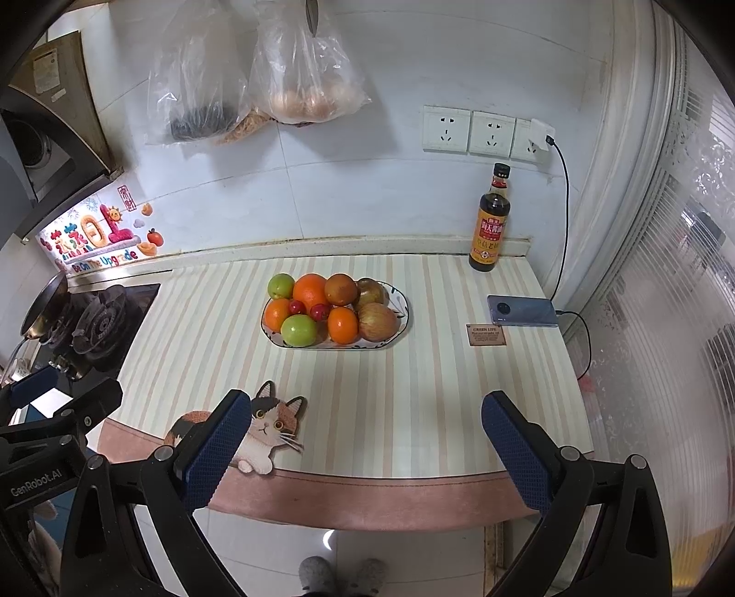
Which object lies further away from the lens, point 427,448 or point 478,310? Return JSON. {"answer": "point 478,310"}
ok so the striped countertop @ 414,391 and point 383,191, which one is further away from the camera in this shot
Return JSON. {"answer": "point 383,191"}
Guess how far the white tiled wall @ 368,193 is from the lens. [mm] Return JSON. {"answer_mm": 536}
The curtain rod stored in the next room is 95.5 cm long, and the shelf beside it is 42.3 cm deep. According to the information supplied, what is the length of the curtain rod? The curtain rod is 95.5 cm long.
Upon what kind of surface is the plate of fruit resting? The plate rests on a surface with a pattern of pale stripes.
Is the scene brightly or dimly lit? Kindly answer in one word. Brightly.
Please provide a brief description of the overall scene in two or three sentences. The photograph shows a kitchen viewed from above, with a plate of assorted fruit, a dark bottle and a flat rectangular device arranged on a counter. Plastic bags hang against the wall, and a stove with a pan is visible at the left. Two black gripper devices with blue pads extend into the view from the lower edge.
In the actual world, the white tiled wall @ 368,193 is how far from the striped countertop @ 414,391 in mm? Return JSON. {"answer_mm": 385}
